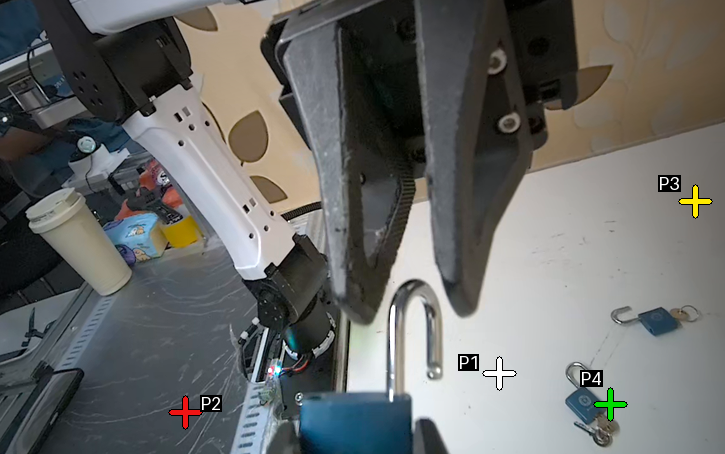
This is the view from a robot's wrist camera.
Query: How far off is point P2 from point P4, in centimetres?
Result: 48.2 cm
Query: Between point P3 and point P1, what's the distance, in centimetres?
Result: 34.2 cm
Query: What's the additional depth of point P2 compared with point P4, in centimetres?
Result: 14.4 cm
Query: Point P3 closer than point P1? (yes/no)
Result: no
